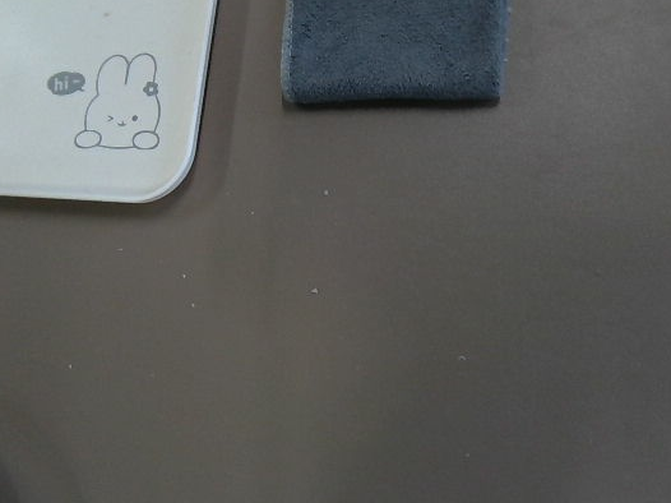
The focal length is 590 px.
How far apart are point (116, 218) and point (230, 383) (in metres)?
0.126

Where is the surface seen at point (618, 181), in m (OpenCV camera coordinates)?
(0.143, -0.035, 0.299)

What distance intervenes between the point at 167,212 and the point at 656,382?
280 mm

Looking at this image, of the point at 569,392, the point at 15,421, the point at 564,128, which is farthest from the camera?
the point at 15,421

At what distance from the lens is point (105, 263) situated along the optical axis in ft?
1.188

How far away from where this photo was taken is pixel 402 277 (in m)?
0.317

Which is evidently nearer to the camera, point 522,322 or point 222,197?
point 522,322

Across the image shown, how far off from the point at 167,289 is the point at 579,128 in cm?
24.6

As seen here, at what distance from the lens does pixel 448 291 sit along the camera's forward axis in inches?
12.20

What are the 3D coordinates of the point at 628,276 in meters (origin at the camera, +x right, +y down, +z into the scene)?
(0.144, 0.012, 0.290)

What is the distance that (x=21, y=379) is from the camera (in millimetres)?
363

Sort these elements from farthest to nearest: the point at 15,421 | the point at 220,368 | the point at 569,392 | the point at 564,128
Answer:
1. the point at 15,421
2. the point at 220,368
3. the point at 564,128
4. the point at 569,392

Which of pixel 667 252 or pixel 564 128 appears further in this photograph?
pixel 564 128

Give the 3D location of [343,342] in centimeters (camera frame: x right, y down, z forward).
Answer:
(0.4, 4.9, 31.9)

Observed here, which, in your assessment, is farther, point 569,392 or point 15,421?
point 15,421

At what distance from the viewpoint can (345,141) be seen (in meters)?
0.338

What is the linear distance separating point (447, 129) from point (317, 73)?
0.263 ft

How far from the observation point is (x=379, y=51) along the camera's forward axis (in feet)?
1.084

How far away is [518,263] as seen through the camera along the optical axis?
0.304m

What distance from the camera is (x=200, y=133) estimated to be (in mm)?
362

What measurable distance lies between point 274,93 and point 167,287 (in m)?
0.132

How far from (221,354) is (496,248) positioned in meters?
0.163

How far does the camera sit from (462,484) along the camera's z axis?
0.960 ft
